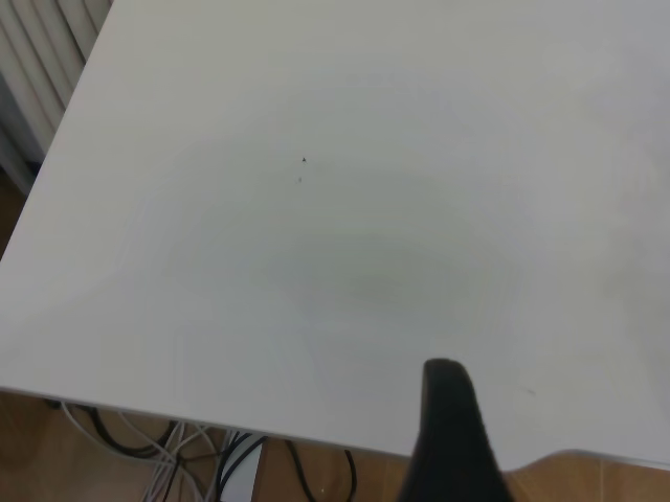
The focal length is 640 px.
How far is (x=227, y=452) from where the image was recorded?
1.581m

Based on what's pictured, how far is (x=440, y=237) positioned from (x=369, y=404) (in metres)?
0.154

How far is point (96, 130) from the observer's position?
582 mm

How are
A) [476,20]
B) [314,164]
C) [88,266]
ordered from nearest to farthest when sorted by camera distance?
[88,266], [314,164], [476,20]

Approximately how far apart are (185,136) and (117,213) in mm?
94

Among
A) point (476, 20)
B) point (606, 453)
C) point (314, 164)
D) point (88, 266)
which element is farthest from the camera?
point (476, 20)

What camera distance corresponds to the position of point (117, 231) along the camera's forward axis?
0.539 metres

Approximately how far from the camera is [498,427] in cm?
47.7

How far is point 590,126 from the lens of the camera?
59.3 cm

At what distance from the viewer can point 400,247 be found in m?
0.538

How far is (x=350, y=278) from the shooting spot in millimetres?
525

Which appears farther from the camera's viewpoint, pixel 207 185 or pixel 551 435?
pixel 207 185

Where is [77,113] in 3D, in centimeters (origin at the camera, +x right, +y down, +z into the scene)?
(-24.1, -13.3, 59.0)

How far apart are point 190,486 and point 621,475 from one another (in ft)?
3.358

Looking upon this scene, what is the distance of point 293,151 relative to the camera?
0.576 metres

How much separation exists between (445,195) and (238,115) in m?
0.203

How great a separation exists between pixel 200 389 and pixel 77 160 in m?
0.239

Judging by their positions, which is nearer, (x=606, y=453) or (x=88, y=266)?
(x=606, y=453)

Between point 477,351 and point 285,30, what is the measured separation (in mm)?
365

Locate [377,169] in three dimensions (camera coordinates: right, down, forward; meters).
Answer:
(0.031, -0.079, 0.569)

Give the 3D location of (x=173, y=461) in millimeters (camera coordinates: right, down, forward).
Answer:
(-421, 509, 1614)

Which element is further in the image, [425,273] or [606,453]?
[425,273]

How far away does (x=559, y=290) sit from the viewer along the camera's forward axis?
1.717ft
